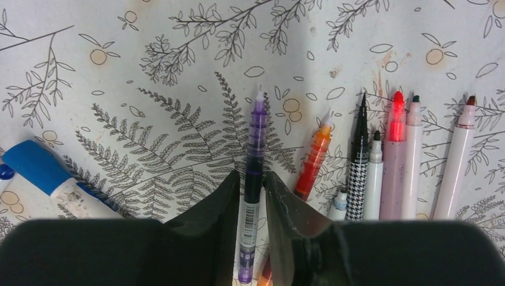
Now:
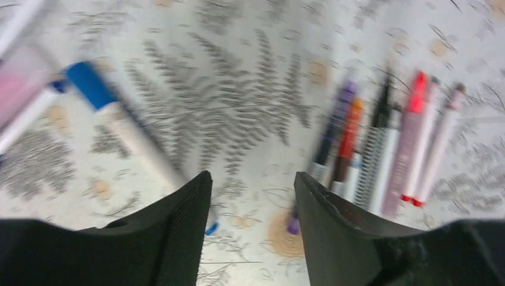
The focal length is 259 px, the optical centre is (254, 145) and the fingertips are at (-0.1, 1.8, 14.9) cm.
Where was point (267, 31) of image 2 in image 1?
[224, 72]
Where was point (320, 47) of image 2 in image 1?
[291, 80]
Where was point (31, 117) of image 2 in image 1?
out of view
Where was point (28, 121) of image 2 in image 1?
out of view
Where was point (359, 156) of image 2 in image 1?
[345, 196]
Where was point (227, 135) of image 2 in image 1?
[203, 194]
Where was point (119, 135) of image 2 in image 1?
[80, 216]
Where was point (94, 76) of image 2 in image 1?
[42, 153]
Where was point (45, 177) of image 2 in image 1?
out of view
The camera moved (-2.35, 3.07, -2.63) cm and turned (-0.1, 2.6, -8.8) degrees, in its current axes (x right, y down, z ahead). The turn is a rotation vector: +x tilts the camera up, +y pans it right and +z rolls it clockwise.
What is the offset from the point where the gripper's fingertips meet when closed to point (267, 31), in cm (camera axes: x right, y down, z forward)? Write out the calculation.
Same point in image 1: (224, 72)
Lens distortion: small
With the camera's turn undone = (224, 72) rotated by (0.1, -2.6, 8.8) degrees = (224, 66)
Parallax in x = 224 − 267 = -43 px
Pixels from centre = 224 − 254 = -30 px
Depth = (focal length × move right − pixels from centre × move ahead) / parallax = (259 × (-2.35) − (-30) × (-2.63)) / (-43) = (-608.65 − 78.9) / (-43) = -687.55 / (-43) = 16.0 cm
Right of the camera = (x − centre x) × depth / focal length = (267 − 254) × 16.0 / 259 = 0.8 cm
Down from the camera = (y − centre y) × depth / focal length = (31 − 145) × 16.0 / 259 = -7.0 cm
Offset = (right, down, depth) − fingertips = (0.8, -7.0, 16.0) − (-0.1, 1.8, 14.9) = (0.9, -8.8, 1.1) cm
Would closing now pinch that exact spot? no
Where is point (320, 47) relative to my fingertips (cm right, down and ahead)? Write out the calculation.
Same point in image 1: (291, 80)
Lens distortion: small
With the camera's turn undone = (291, 80) rotated by (0.1, -2.6, 8.8) degrees = (289, 85)
Parallax in y = 85 − 47 = 38 px
Pixels from centre = 85 − 145 = -60 px
Depth = (focal length × move down − pixels from centre × move ahead) / parallax = (259 × 3.07 − (-60) × (-2.63)) / 38 = (795.13 − 157.8) / 38 = 637.33 / 38 = 16.8 cm
Right of the camera = (x − centre x) × depth / focal length = (320 − 254) × 16.8 / 259 = 4.3 cm
Down from the camera = (y − centre y) × depth / focal length = (47 − 145) × 16.8 / 259 = -6.4 cm
Offset = (right, down, depth) − fingertips = (4.3, -6.4, 16.8) − (-0.1, 1.8, 14.9) = (4.4, -8.2, 1.9) cm
Would closing now pinch that exact spot? no
